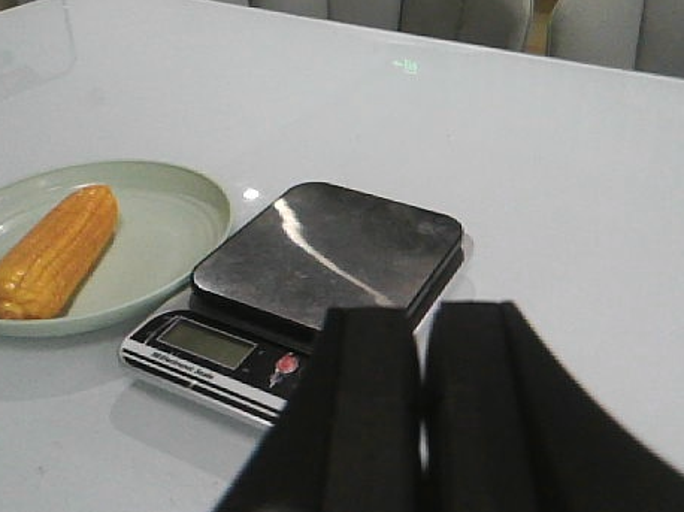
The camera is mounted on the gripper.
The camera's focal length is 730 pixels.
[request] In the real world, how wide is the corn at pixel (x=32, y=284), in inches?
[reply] around 1.8 in
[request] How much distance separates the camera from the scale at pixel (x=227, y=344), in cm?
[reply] around 41.4 cm
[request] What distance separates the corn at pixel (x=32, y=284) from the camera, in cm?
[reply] around 43.6 cm
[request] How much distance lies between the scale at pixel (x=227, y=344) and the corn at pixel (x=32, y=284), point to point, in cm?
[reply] around 12.6 cm
